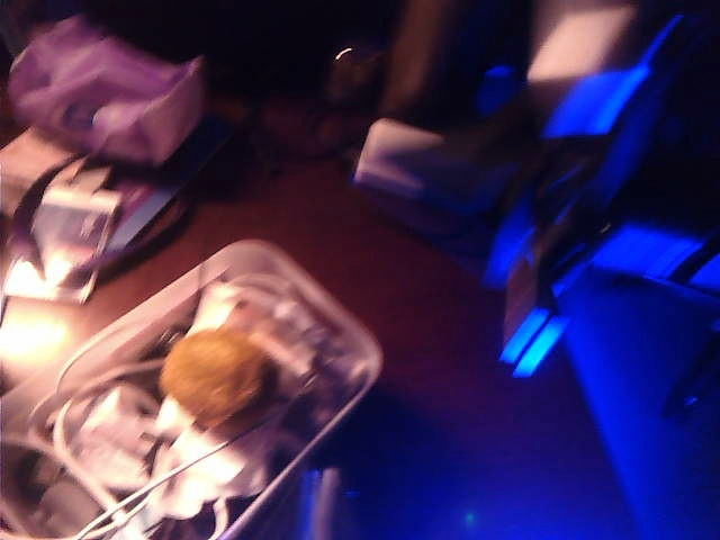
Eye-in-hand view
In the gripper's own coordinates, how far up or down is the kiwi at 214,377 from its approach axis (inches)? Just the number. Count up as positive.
-4.8
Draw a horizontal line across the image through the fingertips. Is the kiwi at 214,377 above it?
yes
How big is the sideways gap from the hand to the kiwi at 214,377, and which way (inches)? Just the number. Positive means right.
-3.3
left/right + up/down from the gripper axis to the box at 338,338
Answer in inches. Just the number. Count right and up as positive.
-0.6, -5.0
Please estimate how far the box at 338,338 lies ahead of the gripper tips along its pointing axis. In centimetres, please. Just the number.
21.3
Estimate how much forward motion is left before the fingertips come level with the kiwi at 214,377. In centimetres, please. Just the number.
16.8
